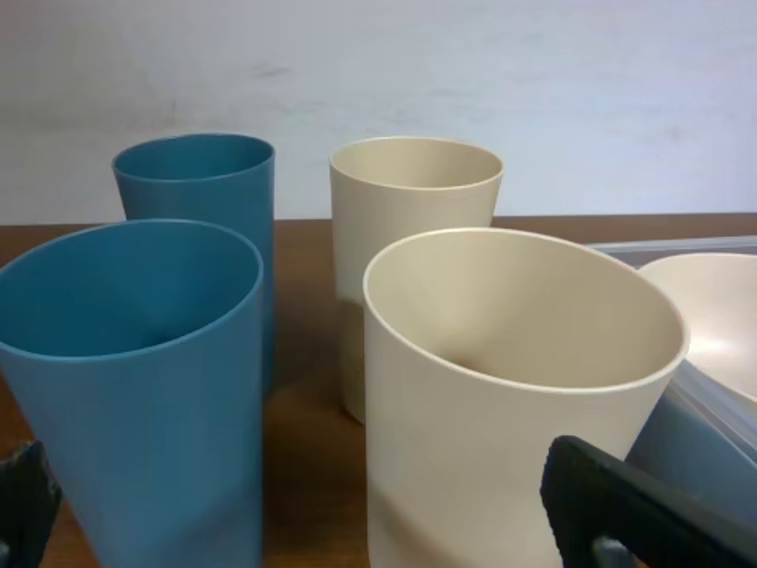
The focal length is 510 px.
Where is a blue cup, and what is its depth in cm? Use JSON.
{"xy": [119, 313], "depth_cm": 20.9}
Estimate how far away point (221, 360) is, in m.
0.146
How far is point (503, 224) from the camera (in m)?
0.605
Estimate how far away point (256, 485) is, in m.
0.201
